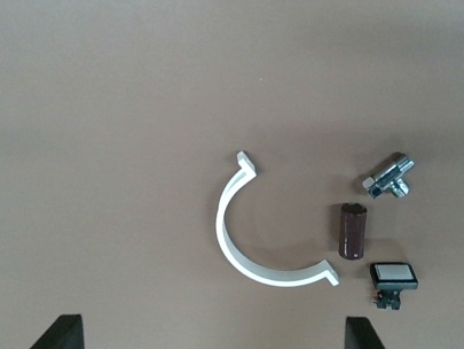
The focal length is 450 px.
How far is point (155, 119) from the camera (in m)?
0.495
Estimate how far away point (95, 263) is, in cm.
56.8
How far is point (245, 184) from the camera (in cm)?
51.9
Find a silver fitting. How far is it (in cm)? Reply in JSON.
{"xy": [387, 179], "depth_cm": 49.0}
